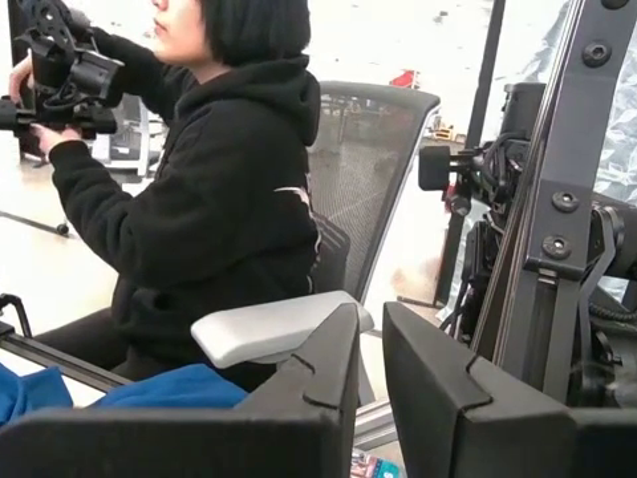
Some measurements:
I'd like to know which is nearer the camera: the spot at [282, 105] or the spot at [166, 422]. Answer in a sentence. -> Between the spot at [282, 105] and the spot at [166, 422], the one more in the foreground is the spot at [166, 422].
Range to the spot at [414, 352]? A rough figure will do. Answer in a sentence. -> The estimated depth of the spot at [414, 352] from the camera is 3 inches.
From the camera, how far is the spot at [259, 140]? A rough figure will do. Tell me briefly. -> The depth of the spot at [259, 140] is 18 inches.
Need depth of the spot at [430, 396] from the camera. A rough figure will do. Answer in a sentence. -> The distance from the camera to the spot at [430, 396] is 3 inches.
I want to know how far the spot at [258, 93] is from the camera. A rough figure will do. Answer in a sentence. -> The camera sees the spot at [258, 93] at a depth of 19 inches.
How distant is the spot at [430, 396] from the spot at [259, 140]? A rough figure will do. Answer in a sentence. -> distance from the spot at [259, 140] to the spot at [430, 396] is roughly 17 inches
